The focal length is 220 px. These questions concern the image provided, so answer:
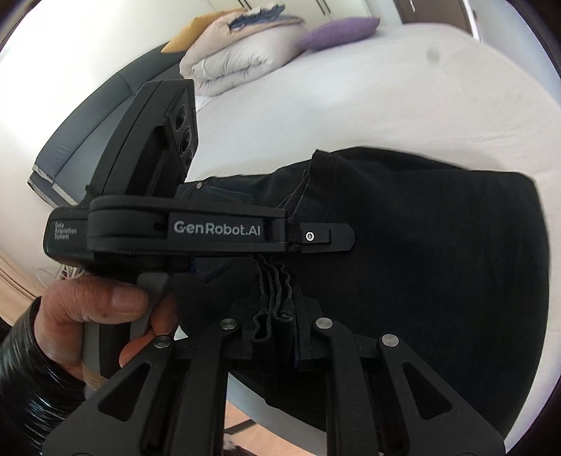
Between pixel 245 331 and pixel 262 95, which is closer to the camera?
pixel 245 331

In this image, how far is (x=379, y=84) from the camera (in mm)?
302

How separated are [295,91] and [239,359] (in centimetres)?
53.1

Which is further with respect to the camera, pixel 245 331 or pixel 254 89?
pixel 254 89

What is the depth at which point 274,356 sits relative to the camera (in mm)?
81

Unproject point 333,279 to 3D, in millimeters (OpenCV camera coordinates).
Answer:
(39, 36, 154)

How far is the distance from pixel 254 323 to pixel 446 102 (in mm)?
356

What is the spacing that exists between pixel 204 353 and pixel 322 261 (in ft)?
0.374

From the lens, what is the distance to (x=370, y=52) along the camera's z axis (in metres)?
0.412

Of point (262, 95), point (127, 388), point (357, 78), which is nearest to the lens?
point (127, 388)

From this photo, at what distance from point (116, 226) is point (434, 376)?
0.406ft

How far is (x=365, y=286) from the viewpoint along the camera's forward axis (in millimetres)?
146

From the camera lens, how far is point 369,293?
143 mm

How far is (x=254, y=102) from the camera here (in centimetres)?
52.4

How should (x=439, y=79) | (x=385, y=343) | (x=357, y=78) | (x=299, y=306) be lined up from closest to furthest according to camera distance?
(x=385, y=343) < (x=299, y=306) < (x=439, y=79) < (x=357, y=78)

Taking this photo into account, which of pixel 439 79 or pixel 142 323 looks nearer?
pixel 142 323

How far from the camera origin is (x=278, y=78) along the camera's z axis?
22.95 inches

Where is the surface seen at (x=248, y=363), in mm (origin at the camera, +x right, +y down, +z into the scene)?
(-12, 51, 73)

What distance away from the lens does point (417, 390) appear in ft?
0.166

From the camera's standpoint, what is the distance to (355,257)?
158 millimetres

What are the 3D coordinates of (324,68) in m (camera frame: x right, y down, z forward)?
(0.123, -0.440, 0.467)

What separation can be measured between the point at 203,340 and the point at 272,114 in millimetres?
433

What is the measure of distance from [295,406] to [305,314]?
7.9 cm
